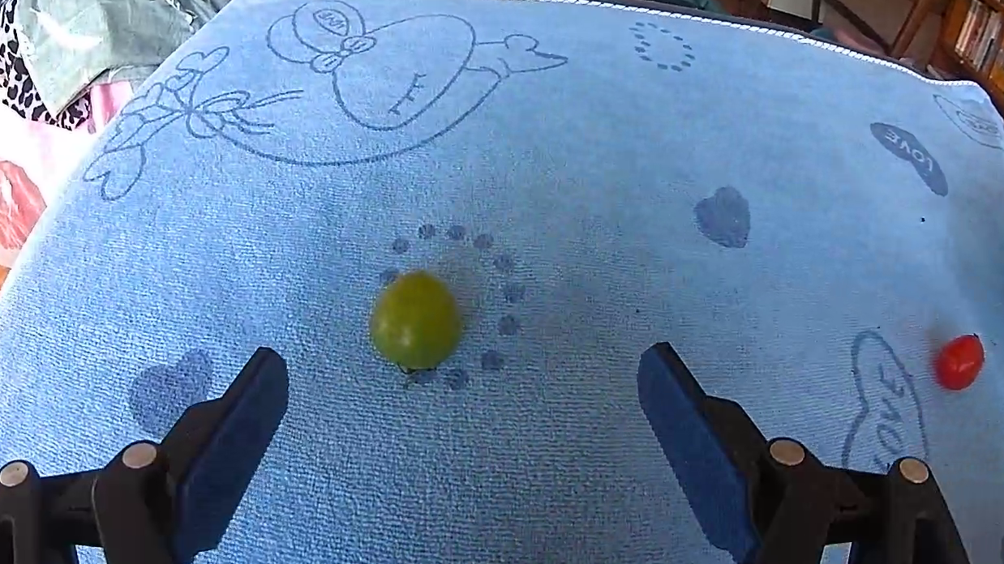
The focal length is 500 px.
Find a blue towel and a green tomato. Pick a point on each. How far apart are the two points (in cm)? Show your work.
Blue towel: pixel (474, 544), depth ≈ 11.8 cm
Green tomato: pixel (416, 325), depth ≈ 14.3 cm
Gap in the image plane ≈ 6.3 cm
Depth gap = 14.3 − 11.8 = 2.5 cm
Straight-line distance = √(gap in the image plane² + depth gap²) = √(6.3² + 2.5²) = 6.8 cm
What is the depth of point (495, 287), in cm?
17.8
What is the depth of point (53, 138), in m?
0.625
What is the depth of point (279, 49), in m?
0.290
